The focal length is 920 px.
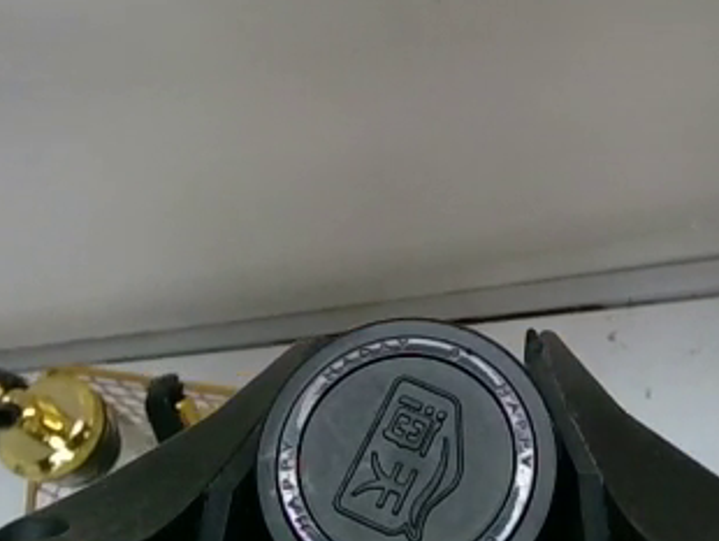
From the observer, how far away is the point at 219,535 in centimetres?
8.1

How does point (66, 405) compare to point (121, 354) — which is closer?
point (66, 405)

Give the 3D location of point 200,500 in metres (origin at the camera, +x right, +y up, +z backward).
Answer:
(-0.014, -0.021, -0.085)

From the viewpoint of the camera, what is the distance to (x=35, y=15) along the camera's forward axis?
17.54 inches

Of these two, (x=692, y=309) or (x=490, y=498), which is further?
(x=692, y=309)

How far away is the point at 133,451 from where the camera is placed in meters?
0.327

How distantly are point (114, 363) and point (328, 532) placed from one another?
0.634 meters

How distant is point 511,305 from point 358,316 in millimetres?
112

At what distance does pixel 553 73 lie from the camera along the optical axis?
0.467 meters

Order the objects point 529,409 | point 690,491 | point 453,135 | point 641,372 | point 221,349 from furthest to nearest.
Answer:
point 221,349 → point 641,372 → point 453,135 → point 529,409 → point 690,491

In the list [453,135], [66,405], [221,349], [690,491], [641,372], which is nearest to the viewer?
[690,491]

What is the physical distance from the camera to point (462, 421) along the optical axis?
10.0 cm

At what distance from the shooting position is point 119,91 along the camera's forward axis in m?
0.488

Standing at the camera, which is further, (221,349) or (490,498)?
(221,349)

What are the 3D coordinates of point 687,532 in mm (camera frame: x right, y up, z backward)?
(25, -20, -68)

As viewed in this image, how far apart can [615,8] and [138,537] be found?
0.409 metres

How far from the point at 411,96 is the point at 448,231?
129 mm

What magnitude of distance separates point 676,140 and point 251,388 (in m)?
0.447

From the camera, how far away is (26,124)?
0.512m

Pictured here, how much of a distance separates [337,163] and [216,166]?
0.227 feet

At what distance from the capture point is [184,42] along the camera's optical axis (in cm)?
45.7

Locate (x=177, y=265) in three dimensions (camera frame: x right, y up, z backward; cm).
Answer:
(-12.0, 0.4, -63.3)

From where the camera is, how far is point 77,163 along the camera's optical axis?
1.775 ft
